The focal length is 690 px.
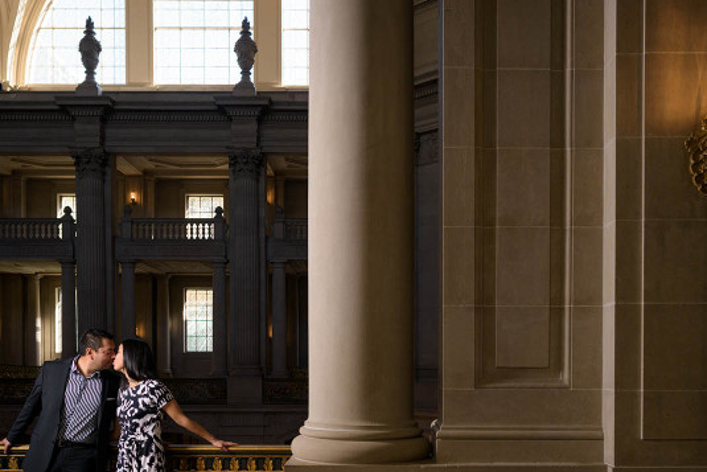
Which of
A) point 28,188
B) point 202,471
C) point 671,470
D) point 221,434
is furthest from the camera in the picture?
point 28,188

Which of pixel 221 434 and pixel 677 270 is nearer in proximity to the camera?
pixel 677 270

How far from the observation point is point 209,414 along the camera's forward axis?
2275 centimetres

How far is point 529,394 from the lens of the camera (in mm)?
4213

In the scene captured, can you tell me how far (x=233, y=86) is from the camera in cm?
2614

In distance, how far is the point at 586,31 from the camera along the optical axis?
4.36 meters

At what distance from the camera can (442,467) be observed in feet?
13.4

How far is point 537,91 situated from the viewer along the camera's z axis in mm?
4379

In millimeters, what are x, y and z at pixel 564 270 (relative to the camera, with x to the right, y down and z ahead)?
(1359, 218, 4283)

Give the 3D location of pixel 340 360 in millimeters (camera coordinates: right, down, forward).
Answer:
(-77, 780, 4286)

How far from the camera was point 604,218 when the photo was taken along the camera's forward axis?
4247mm

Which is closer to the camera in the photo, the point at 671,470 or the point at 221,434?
the point at 671,470

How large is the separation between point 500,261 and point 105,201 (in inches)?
897

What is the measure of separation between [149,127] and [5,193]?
9.54 metres

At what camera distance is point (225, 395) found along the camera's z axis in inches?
905

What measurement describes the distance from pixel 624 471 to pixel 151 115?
23.4 metres

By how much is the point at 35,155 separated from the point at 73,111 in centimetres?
214

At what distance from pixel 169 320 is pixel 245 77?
38.5 feet

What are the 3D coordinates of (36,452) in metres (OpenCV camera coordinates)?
(-2.30, 1.60, 5.22)

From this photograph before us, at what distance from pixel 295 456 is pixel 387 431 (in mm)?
603

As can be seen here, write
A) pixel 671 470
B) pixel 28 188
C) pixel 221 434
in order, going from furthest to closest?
pixel 28 188, pixel 221 434, pixel 671 470

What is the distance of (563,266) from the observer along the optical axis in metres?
4.29

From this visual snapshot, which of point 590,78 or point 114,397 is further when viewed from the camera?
point 114,397
